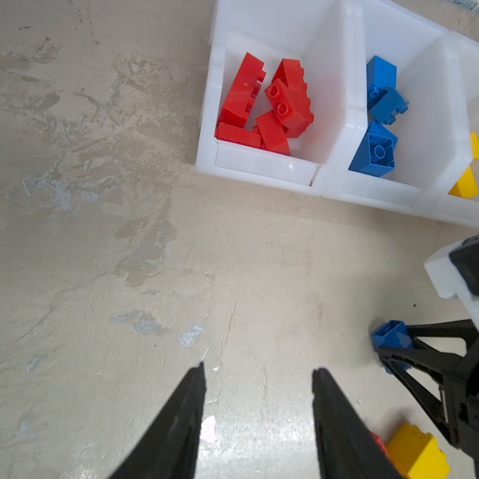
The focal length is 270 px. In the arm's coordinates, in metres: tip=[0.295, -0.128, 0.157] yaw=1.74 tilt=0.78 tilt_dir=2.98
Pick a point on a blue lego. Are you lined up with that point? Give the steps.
Blue lego: at (391, 335)
Where the gripper would land, going straight down: (205, 342)
Gap right in the image: about 0.177 m
Gap up in the image: about 0.001 m
Image right, in the arm's axes = (cos(yaw), sin(yaw)) = (cos(1.74), sin(1.74)) = (-0.168, 0.986)
Image up, in the arm's axes = (-sin(yaw), cos(yaw)) = (-0.986, -0.168)
Move = gap right * image right + gap up * image up = 0.177 * (-0.168, 0.986) + 0.001 * (-0.986, -0.168) = (-0.031, 0.174) m
New position = tip + move = (0.295, -0.128) + (-0.031, 0.174) = (0.264, 0.046) m
Distance to move = sqrt((-0.031)^2 + 0.174^2) = 0.177 m
Lined up (within 0.02 m)? 0.177 >= 0.02, so no
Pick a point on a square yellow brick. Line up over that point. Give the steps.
Square yellow brick: at (415, 454)
Where the gripper would land, going straight down: (205, 342)
Gap right in the image: about 0.179 m
Gap up in the image: about -0.090 m
Image right, in the arm's axes = (cos(yaw), sin(yaw)) = (cos(1.74), sin(1.74)) = (-0.168, 0.986)
Image up, in the arm's axes = (-sin(yaw), cos(yaw)) = (-0.986, -0.168)
Move = gap right * image right + gap up * image up = 0.179 * (-0.168, 0.986) + (-0.090) * (-0.986, -0.168) = (0.059, 0.192) m
New position = tip + move = (0.295, -0.128) + (0.059, 0.192) = (0.354, 0.064) m
Distance to move = sqrt(0.059^2 + 0.192^2) = 0.201 m
Already lined up (within 0.02 m)? 0.201 >= 0.02, so no
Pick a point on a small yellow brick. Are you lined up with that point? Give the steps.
Small yellow brick: at (466, 190)
Where the gripper would land, going straight down: (205, 342)
Gap right in the image: about 0.294 m
Gap up in the image: about 0.151 m
Image right, in the arm's axes = (cos(yaw), sin(yaw)) = (cos(1.74), sin(1.74)) = (-0.168, 0.986)
Image up, in the arm's axes = (-sin(yaw), cos(yaw)) = (-0.986, -0.168)
Move = gap right * image right + gap up * image up = 0.294 * (-0.168, 0.986) + 0.151 * (-0.986, -0.168) = (-0.198, 0.265) m
New position = tip + move = (0.295, -0.128) + (-0.198, 0.265) = (0.097, 0.137) m
Distance to move = sqrt((-0.198)^2 + 0.265^2) = 0.331 m
Lined up (within 0.02 m)? 0.331 >= 0.02, so no
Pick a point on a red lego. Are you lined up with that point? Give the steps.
Red lego: at (245, 87)
Where the gripper would land, going straight down: (205, 342)
Gap right in the image: about 0.020 m
Gap up in the image: about 0.208 m
Image right, in the arm's axes = (cos(yaw), sin(yaw)) = (cos(1.74), sin(1.74)) = (-0.168, 0.986)
Image up, in the arm's axes = (-sin(yaw), cos(yaw)) = (-0.986, -0.168)
Move = gap right * image right + gap up * image up = 0.020 * (-0.168, 0.986) + 0.208 * (-0.986, -0.168) = (-0.208, -0.015) m
New position = tip + move = (0.295, -0.128) + (-0.208, -0.015) = (0.087, -0.143) m
Distance to move = sqrt((-0.208)^2 + (-0.015)^2) = 0.209 m
Lined up (within 0.02 m)? 0.209 >= 0.02, so no
